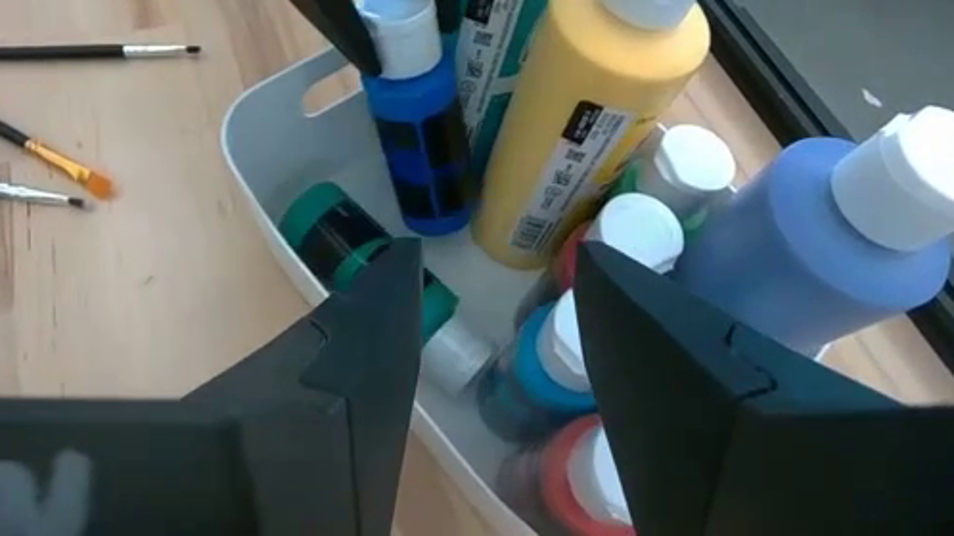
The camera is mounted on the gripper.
Q: If the robot shifts sideways to the camera's right, does it go away from or toward the white caddy @ column 257, row 134?
A: away from
Q: In a per-half count of items, which half's total, right or left, does the white caddy @ column 257, row 134 add to?
A: left
